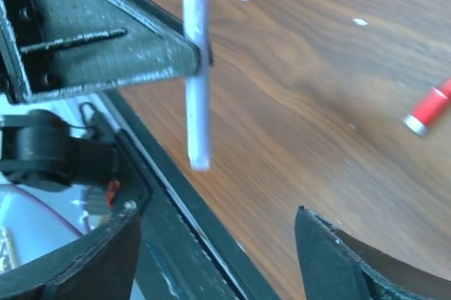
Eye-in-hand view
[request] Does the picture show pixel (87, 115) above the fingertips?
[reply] Yes.
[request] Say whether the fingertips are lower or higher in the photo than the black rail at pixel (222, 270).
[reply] The fingertips are higher in the photo.
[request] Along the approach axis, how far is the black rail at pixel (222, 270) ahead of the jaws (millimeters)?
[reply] Estimated 85 millimeters.
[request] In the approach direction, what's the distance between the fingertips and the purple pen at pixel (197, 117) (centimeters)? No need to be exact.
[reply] Roughly 5 centimeters.
